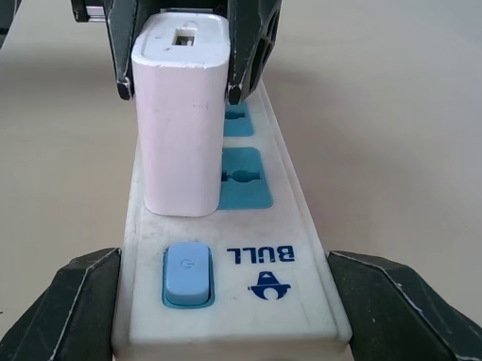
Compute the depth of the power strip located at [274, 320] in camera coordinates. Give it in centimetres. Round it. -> 9 cm
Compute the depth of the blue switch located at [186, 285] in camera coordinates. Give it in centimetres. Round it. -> 9 cm
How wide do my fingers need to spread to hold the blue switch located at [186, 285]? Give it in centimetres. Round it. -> 1 cm
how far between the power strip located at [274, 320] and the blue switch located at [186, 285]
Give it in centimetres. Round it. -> 2 cm
